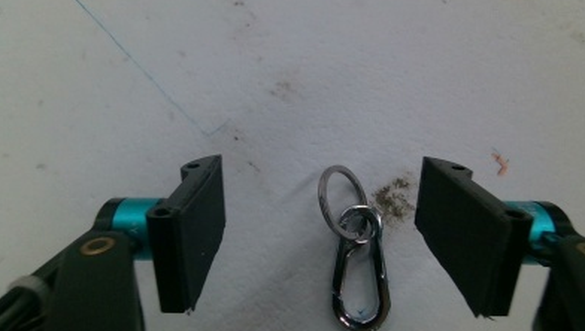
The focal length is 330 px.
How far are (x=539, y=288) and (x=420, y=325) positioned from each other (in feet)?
0.179

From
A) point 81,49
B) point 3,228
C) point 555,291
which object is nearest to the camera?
point 555,291

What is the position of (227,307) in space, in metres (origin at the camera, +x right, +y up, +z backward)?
(-0.026, -0.057, -0.130)

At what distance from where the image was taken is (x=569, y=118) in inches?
6.41

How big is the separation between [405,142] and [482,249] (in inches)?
3.38

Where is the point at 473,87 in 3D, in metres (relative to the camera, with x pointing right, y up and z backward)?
(0.092, 0.040, -0.165)

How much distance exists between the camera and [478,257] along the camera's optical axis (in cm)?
7.6

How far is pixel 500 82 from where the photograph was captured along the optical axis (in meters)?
0.166

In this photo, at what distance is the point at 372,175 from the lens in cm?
14.9

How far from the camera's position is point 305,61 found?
0.163m

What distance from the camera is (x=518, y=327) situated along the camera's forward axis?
0.440 ft

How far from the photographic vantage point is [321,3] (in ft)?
0.571

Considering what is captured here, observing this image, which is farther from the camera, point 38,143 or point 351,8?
point 351,8

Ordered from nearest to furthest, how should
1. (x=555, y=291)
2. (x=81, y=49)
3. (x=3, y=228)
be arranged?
(x=555, y=291) < (x=3, y=228) < (x=81, y=49)

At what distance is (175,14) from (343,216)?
0.439 ft

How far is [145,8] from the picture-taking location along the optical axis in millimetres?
167

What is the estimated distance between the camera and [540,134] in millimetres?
159

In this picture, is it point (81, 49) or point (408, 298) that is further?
point (81, 49)

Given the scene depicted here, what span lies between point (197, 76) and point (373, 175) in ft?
0.317

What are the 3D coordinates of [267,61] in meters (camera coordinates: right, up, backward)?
(-0.012, 0.052, -0.162)

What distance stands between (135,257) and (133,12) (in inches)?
5.66

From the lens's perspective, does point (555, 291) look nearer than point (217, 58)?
Yes

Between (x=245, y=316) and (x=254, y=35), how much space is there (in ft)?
0.436
